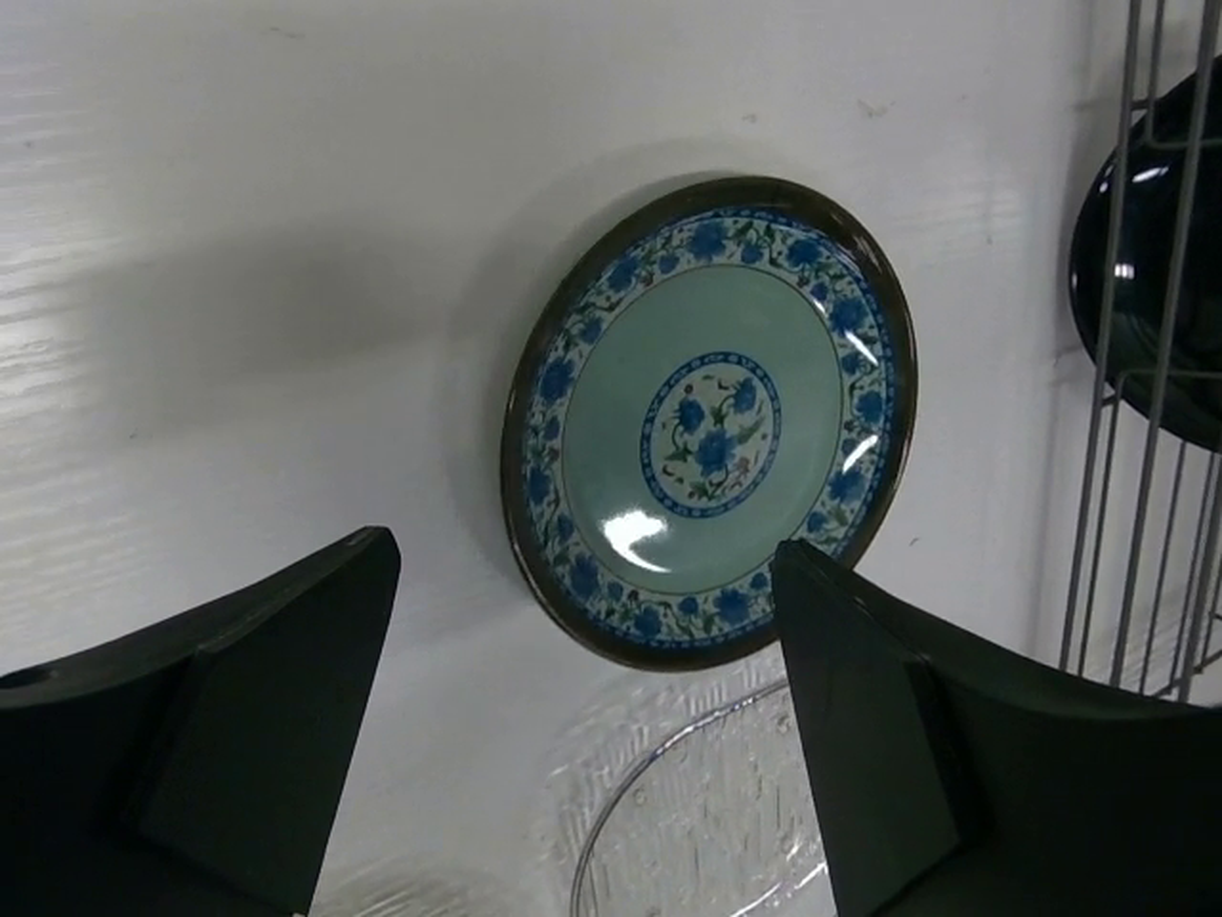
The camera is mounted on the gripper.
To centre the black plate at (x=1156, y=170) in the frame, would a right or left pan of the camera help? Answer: Right
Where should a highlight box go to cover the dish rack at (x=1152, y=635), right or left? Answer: Right
